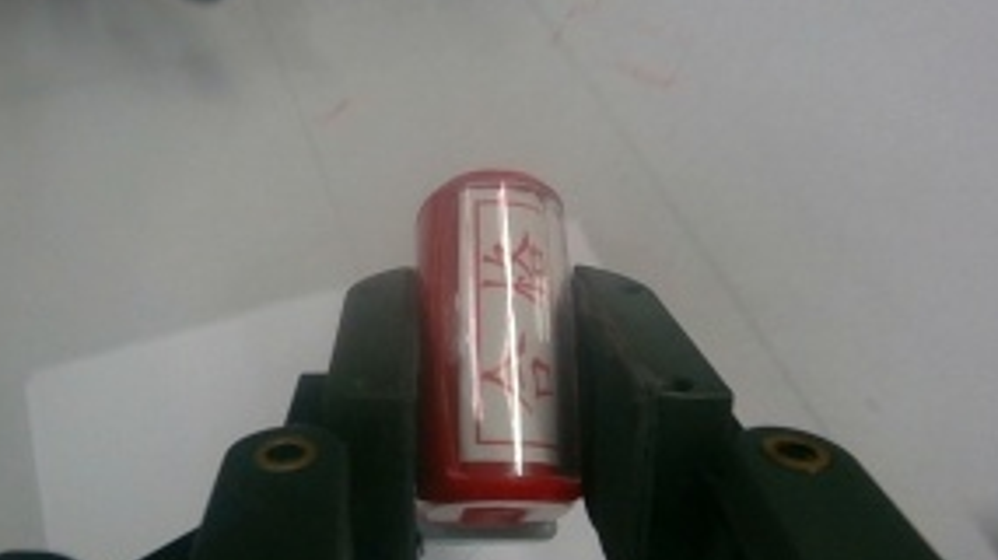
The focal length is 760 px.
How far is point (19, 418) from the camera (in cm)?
18.1
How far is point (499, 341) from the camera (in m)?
0.091
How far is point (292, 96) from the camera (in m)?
0.242
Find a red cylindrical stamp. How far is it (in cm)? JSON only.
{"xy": [495, 474], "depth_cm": 8.5}
